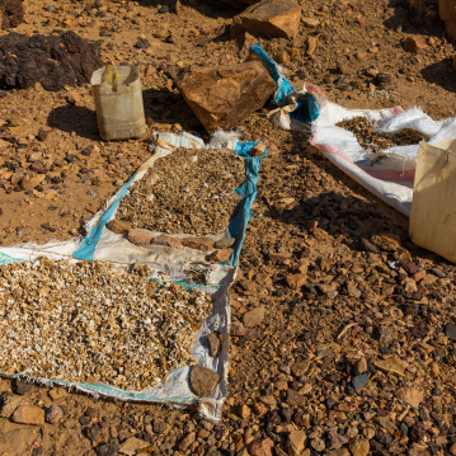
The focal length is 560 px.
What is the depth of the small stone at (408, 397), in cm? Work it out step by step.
Edge pixels: (399, 389), (421, 401)
Real size ≈ 11.0 cm
Size in pixels = √((421 - 399)² + (401 - 389)²) = 25 px
Depth = focal length · real size / size in pixels = 560 · 11.0 / 25 = 246.4 cm
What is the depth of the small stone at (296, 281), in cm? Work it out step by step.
Edge pixels: (285, 280), (306, 280)
Real size ≈ 11.5 cm
Size in pixels = 306 - 285 = 21 px
Depth = focal length · real size / size in pixels = 560 · 11.5 / 21 = 306.7 cm
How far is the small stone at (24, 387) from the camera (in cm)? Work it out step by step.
Edge pixels: (13, 385), (33, 385)
Real size ≈ 9.6 cm
Size in pixels = 33 - 13 = 20 px
Depth = focal length · real size / size in pixels = 560 · 9.6 / 20 = 268.8 cm
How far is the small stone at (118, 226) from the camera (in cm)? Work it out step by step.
Edge pixels: (107, 224), (132, 228)
Real size ≈ 16.3 cm
Size in pixels = √((132 - 107)² + (228 - 224)²) = 25 px
Depth = focal length · real size / size in pixels = 560 · 16.3 / 25 = 365.1 cm
